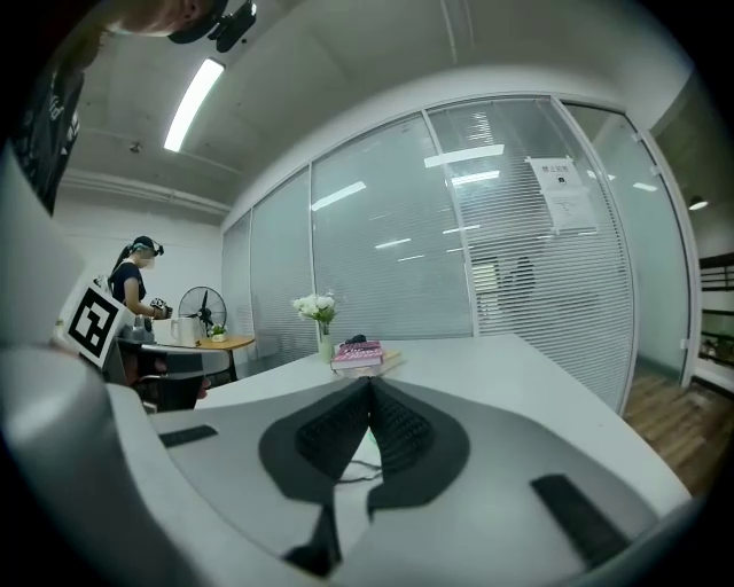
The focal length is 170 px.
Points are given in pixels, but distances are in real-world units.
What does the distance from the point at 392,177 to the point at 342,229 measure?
0.52 meters

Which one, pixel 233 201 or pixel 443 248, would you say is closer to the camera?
pixel 443 248

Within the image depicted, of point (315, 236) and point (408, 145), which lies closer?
point (408, 145)

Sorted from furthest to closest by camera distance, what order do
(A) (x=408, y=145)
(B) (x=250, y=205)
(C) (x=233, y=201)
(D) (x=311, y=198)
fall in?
(C) (x=233, y=201) > (B) (x=250, y=205) > (D) (x=311, y=198) > (A) (x=408, y=145)

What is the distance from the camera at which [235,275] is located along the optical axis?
2.14 m

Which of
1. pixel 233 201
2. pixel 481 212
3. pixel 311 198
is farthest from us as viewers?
pixel 233 201

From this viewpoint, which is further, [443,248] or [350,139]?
[350,139]

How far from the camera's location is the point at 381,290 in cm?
109.5

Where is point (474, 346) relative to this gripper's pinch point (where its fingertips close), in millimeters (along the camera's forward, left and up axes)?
(566, -459, -178)

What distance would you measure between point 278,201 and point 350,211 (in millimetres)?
1089

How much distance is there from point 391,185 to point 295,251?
1.01 m

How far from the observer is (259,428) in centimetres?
27.3

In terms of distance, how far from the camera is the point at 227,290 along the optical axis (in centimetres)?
229.4

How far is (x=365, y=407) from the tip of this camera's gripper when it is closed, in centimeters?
2.1

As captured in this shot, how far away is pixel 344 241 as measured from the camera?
4.045ft

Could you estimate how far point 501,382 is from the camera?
0.35 m

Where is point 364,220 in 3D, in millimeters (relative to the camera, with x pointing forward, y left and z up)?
(1160, 43, 513)

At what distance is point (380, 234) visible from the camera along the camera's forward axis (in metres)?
1.10

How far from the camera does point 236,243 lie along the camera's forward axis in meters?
2.16

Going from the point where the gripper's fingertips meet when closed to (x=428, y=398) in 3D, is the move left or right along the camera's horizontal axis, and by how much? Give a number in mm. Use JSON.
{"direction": "right", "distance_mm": 144}

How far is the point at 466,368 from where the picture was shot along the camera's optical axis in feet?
1.58

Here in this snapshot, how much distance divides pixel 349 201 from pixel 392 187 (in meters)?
0.35

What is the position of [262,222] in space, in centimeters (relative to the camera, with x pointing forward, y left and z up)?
(181.8, 131.1, 86.0)

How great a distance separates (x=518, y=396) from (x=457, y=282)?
0.69 metres

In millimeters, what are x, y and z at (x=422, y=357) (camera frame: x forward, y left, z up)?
(663, -212, -256)

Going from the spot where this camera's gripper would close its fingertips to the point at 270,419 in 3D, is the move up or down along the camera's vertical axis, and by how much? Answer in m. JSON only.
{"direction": "down", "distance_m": 0.231}

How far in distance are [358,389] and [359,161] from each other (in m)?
1.57
